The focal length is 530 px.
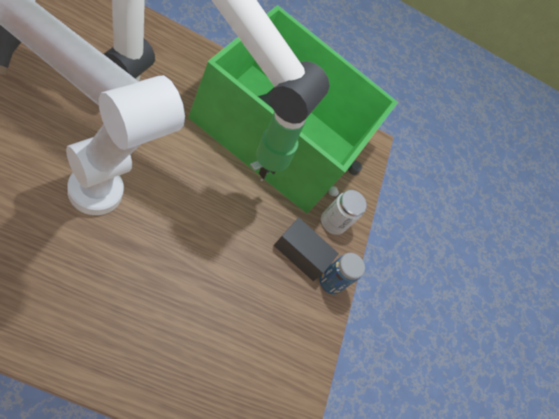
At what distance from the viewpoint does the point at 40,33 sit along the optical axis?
0.849m

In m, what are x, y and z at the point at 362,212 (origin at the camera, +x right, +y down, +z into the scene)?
(0.202, 0.008, 1.283)

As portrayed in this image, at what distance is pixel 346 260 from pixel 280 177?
0.914 ft

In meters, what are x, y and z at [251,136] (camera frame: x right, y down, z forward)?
(-0.067, -0.178, 1.285)

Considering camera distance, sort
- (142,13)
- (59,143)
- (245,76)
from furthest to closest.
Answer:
(245,76)
(59,143)
(142,13)

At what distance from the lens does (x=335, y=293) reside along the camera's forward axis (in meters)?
1.281

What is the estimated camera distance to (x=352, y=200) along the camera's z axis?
50.77 inches

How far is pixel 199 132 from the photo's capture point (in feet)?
4.486

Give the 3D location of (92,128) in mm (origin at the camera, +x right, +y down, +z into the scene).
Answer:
(-449, -196, 1264)

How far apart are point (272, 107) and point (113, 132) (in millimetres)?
316

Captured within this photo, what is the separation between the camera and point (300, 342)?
1208 mm

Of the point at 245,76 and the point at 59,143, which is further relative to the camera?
the point at 245,76

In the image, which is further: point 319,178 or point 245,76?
point 245,76

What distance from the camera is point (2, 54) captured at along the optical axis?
1.155 m

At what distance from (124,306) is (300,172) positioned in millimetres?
508

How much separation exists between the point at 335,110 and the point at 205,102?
1.261ft

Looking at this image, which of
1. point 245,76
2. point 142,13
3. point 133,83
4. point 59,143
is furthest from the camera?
point 245,76

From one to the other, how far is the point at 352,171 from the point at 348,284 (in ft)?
1.247

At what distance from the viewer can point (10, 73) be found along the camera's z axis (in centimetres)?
125.1

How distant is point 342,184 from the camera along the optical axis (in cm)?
145.9

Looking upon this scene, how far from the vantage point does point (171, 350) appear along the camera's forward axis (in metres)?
1.099

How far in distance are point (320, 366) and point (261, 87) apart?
78.5 centimetres

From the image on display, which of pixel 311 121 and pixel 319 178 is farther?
pixel 311 121
